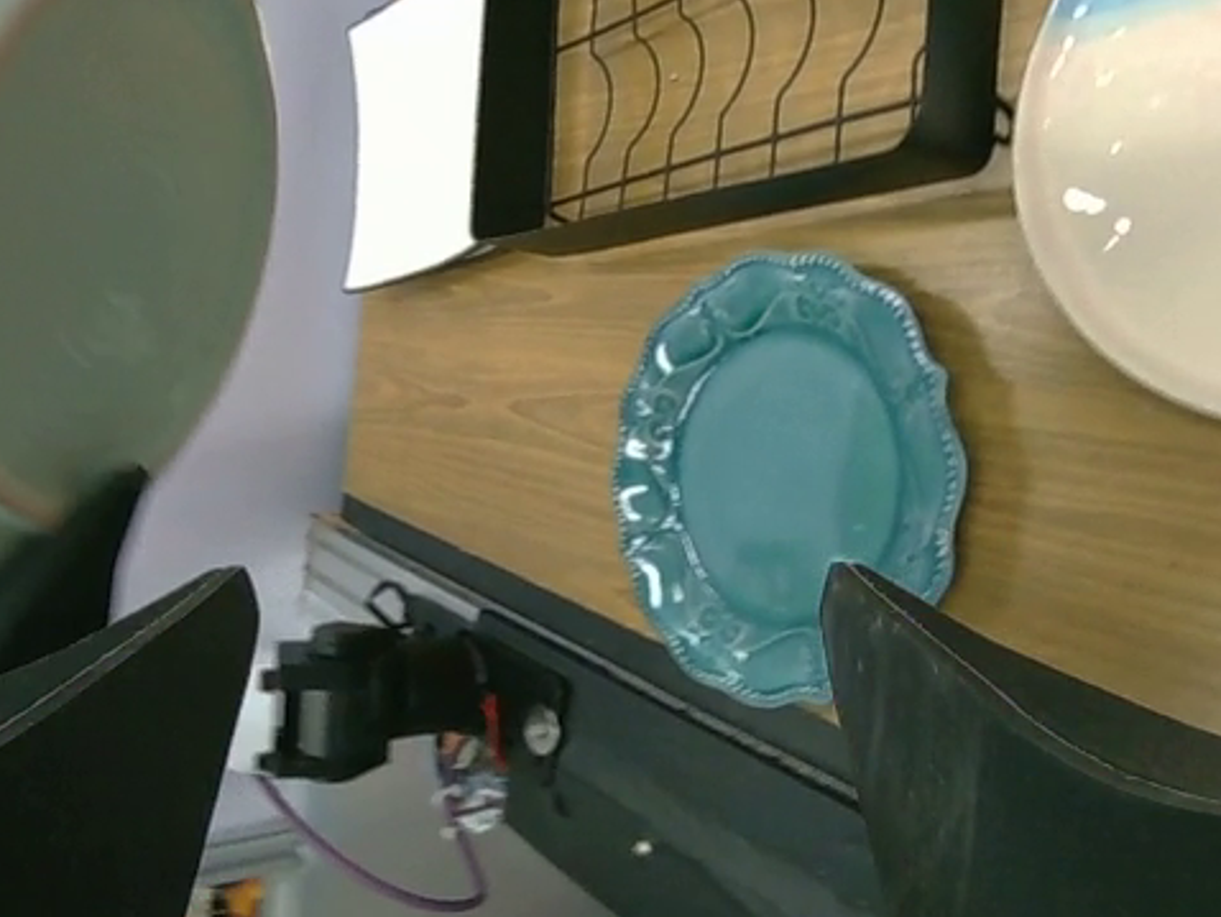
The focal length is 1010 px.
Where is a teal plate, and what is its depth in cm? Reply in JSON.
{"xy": [790, 448], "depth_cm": 46.0}
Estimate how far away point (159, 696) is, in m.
0.115
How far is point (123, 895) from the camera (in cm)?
10.6
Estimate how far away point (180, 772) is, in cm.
12.0
